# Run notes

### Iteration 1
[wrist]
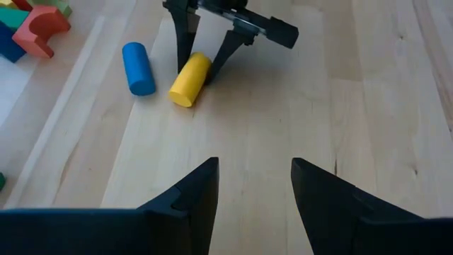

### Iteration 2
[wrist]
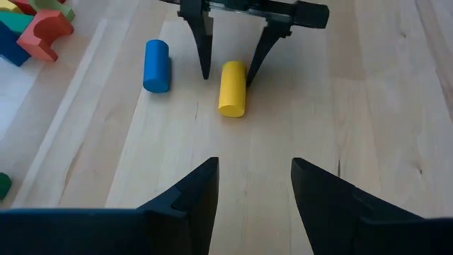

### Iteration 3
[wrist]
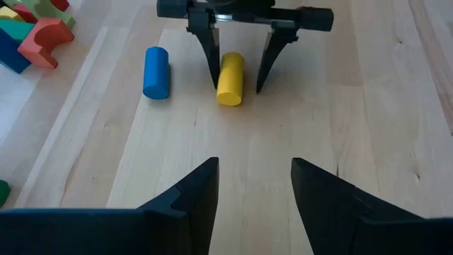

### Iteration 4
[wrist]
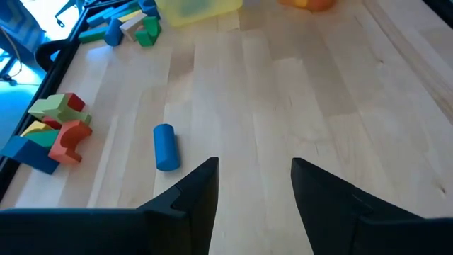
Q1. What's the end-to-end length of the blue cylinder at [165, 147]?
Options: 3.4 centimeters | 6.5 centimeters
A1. 6.5 centimeters

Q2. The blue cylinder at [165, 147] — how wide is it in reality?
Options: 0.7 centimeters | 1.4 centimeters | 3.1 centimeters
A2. 3.1 centimeters

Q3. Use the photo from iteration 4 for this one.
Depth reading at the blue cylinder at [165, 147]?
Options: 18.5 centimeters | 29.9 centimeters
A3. 29.9 centimeters

